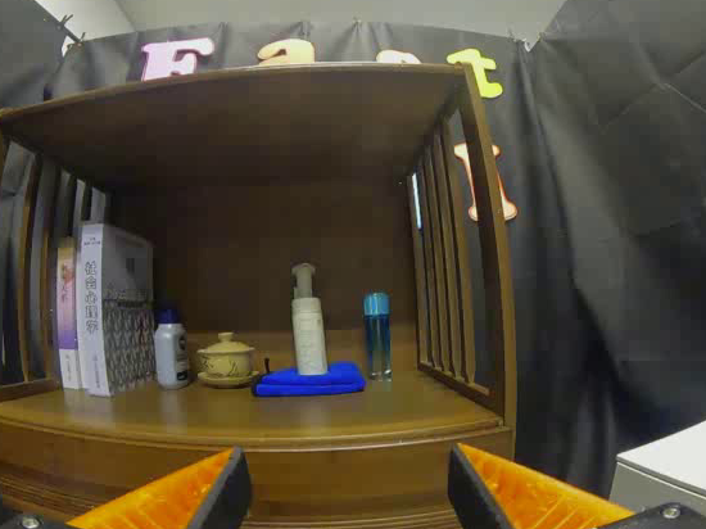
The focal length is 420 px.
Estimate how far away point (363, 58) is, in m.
1.304
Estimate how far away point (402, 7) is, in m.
1.965
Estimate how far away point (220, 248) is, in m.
0.691
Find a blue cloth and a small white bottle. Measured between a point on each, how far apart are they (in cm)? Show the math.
Blue cloth: pixel (283, 381), depth ≈ 50.6 cm
Small white bottle: pixel (306, 304), depth ≈ 59.9 cm
Difference across the image ≈ 10.6 cm
Depth difference = 59.9 - 50.6 = 9.3 cm
Total distance = √(difference across the image² + depth difference²) = √(10.6² + 9.3²) = 14.1 cm
